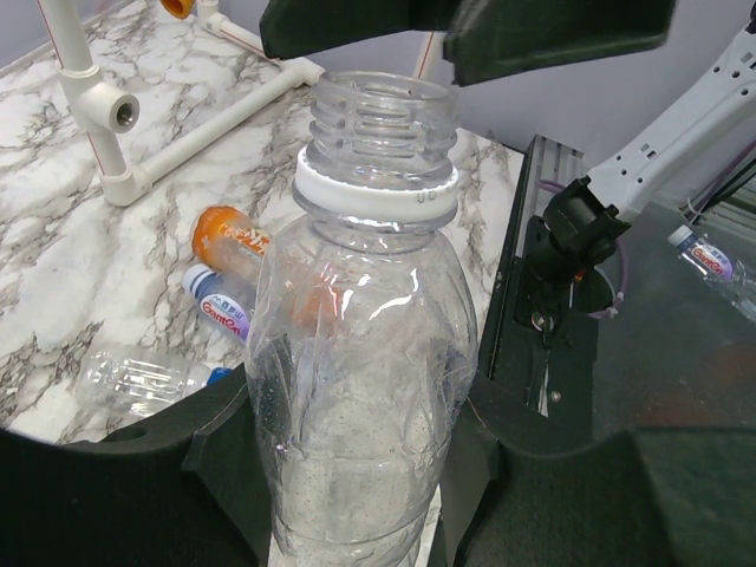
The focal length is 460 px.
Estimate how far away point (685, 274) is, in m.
0.702
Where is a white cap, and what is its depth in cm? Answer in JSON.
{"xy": [683, 230], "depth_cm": 69.9}
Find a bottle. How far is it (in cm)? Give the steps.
Location: (723, 274)
Edges: (707, 284), (729, 258)
Apparent size = sqrt((729 - 707)**2 + (284 - 258)**2) = 34 px
True size ~ 4.7 cm
Depth = focal length * true size / apparent size = 460 * 4.7 / 34 = 63.6 cm
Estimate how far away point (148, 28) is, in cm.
73.8
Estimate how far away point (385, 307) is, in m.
0.088
